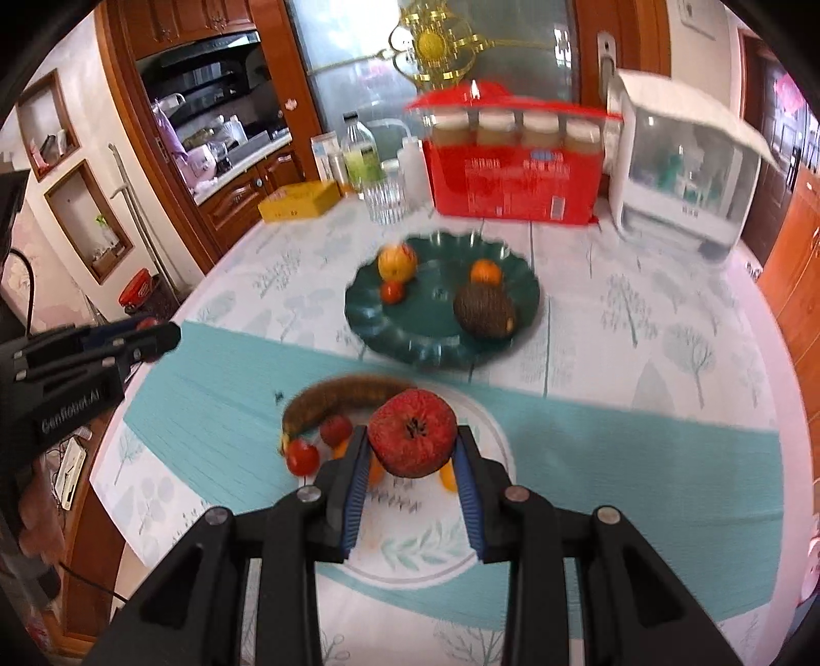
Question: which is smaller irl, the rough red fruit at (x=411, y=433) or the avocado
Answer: rough red fruit

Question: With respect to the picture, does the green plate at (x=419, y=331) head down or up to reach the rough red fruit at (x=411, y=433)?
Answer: down

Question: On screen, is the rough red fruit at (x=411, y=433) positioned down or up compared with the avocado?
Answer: down

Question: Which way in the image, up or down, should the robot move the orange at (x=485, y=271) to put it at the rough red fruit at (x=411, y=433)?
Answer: down

